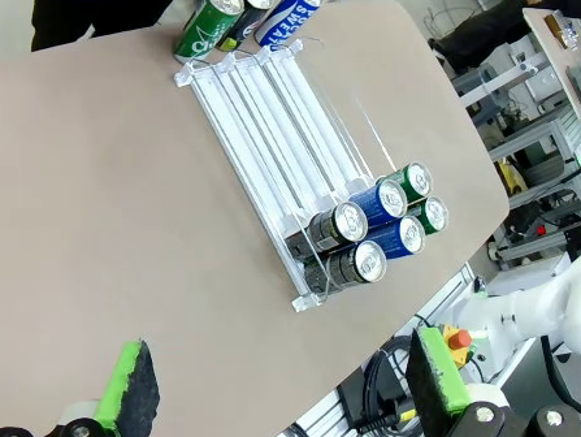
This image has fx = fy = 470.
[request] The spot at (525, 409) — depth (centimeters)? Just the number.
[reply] 103
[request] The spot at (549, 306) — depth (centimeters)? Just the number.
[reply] 88
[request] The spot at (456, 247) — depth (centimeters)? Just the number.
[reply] 90
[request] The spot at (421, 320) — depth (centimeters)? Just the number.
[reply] 101
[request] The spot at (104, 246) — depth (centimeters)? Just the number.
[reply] 53
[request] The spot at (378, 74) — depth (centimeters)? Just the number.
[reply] 92
